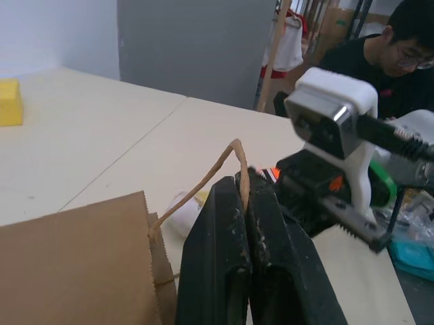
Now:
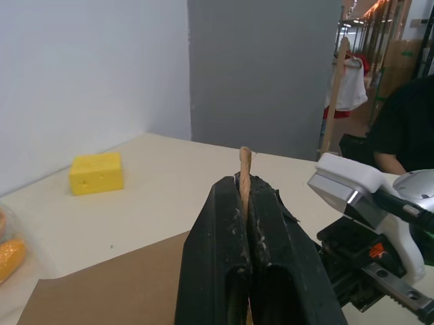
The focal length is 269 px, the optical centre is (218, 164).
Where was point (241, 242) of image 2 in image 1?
on the gripper
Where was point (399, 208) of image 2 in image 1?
moved
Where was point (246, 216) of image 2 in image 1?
on the gripper
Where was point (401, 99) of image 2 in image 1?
[331, 63]
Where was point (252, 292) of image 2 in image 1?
on the gripper
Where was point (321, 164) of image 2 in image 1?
moved
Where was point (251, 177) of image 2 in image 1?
on the gripper
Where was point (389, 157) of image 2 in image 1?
hidden
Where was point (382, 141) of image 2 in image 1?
hidden
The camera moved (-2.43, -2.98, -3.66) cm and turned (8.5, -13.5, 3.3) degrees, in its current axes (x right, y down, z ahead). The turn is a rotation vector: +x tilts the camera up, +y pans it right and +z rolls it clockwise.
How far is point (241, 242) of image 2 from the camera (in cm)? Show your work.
Match in image 1: it moves with the camera, so can't triangulate
Estimated depth: about 6.1 cm
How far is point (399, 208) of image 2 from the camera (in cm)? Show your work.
Match in image 1: it moved, so can't triangulate
Estimated depth: about 15.2 cm
